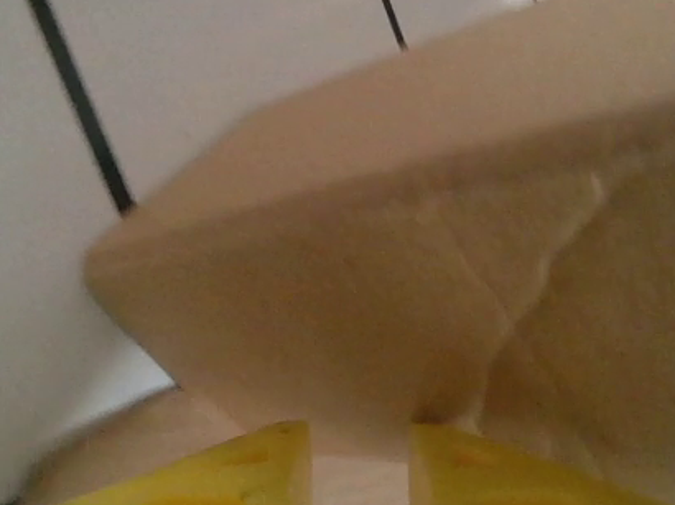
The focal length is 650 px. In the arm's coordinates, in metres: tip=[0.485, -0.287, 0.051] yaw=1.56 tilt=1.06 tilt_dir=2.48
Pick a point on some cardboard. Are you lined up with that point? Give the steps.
Cardboard: pixel (573, 229)
Going straight down, the gripper lands at: (208, 447)
Offset right in the picture: about -0.016 m, after correcting for the viewing angle (in raw pixels, the point is right of the landing spot)
Offset up in the picture: about 0.022 m
Picture right, in the arm's axes = (cos(yaw), sin(yaw)) = (cos(1.56), sin(1.56)) = (0.011, 1.000)
Picture up, in the arm's axes = (-sin(yaw), cos(yaw)) = (-1.000, 0.011)
Move = offset right * picture right + offset up * picture up = -0.016 * (0.011, 1.000) + 0.022 * (-1.000, 0.011) = (-0.022, -0.016) m
Goal = tip + move = (0.485, -0.287) + (-0.022, -0.016) = (0.463, -0.303) m
Length of the move = sqrt((-0.022)^2 + (-0.016)^2) = 0.027 m
Lined up (within 0.02 m)? 0.027 >= 0.02, so no
